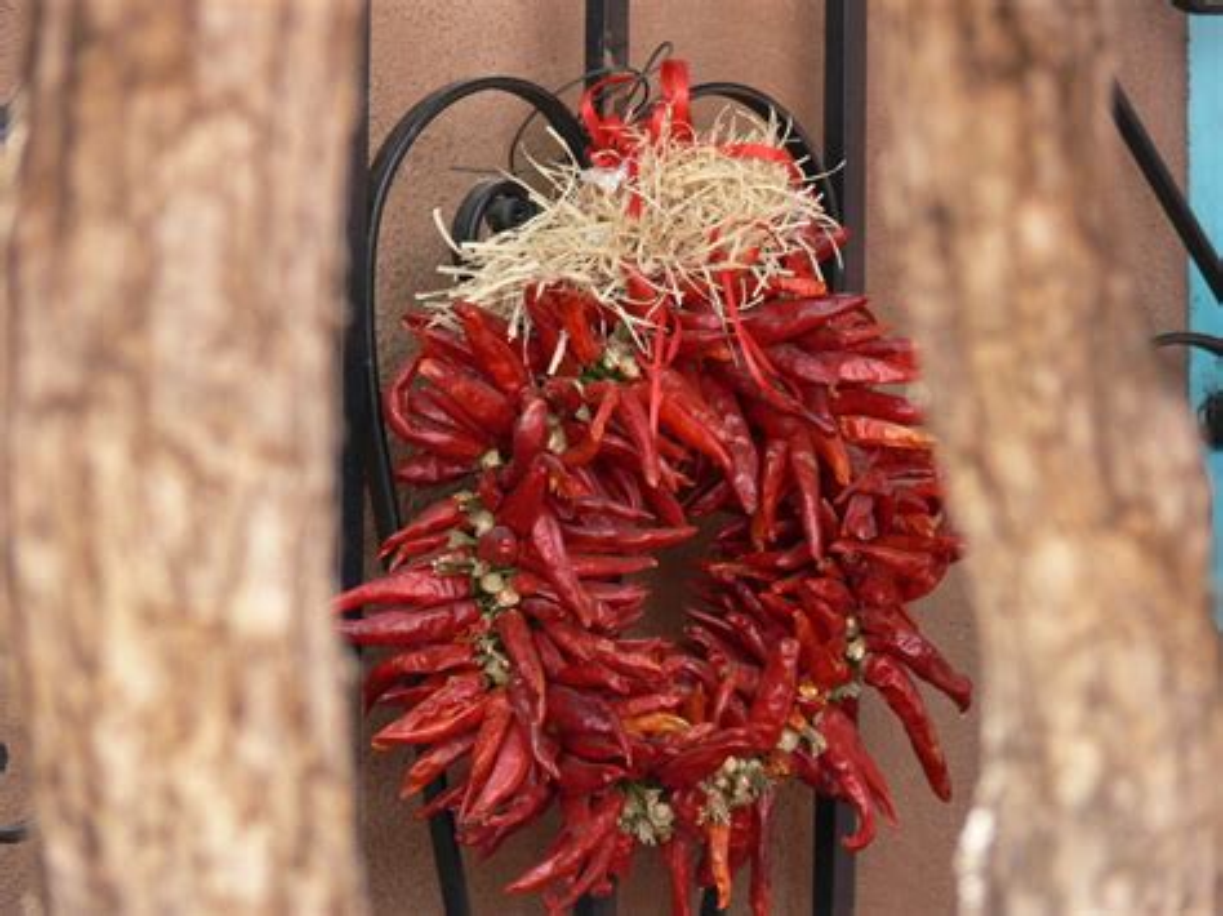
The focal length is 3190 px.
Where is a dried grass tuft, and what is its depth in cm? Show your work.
Location: (654, 238)
Edges: (421, 295), (814, 192)
Size in the image = √((814 − 421)² + (295 − 192)²) = 406 px
Physical size ≈ 19.8 cm
Distance = focal length × physical size / size in the image = 3190 × 19.8 / 406 = 155.6 cm
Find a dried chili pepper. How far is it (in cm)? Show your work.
Location: (912, 718)
Edges: (875, 656), (950, 796)
Size in the image = √((950 − 875)² + (796 − 656)²) = 159 px
Physical size ≈ 8.3 cm
Distance = focal length × physical size / size in the image = 3190 × 8.3 / 159 = 166.5 cm
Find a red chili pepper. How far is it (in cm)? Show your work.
Location: (411, 625)
Edges: (341, 633), (478, 615)
Size in the image = √((478 − 341)² + (633 − 615)²) = 138 px
Physical size ≈ 6.6 cm
Distance = focal length × physical size / size in the image = 3190 × 6.6 / 138 = 152.6 cm
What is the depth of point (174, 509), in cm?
79.6
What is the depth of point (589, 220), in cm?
154.9
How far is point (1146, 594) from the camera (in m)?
0.828
